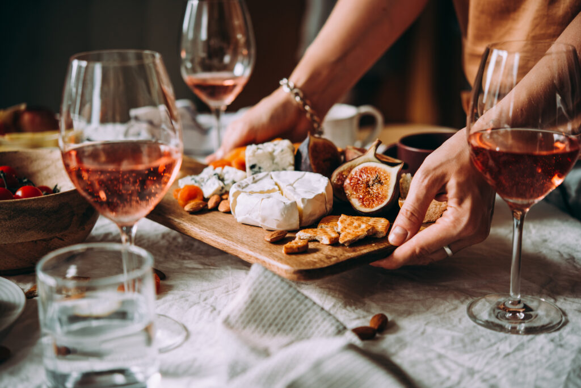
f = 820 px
From the camera, how far is the dark ceramic cup at pixel [416, 148]?
31.5 in
I'd like to know the distance between the silver bracelet at pixel [303, 104] and the spot at [495, 309].
16.4 in
quick q: the spot at [495, 309] farther from cam than the silver bracelet at pixel [303, 104]?
No
What's the camera depth reading for the fig at pixel [354, 163]?
30.0 in
Please report the distance between the lens and the glass of rosé wine at pixel [121, 143].
23.1 in
How far off is the spot at [480, 283] from whoever took this picture?
25.9 in
Depth reading at the spot at [396, 171]?
28.4 in
So how far away from us is the spot at [507, 171] in this picture?
23.1 in
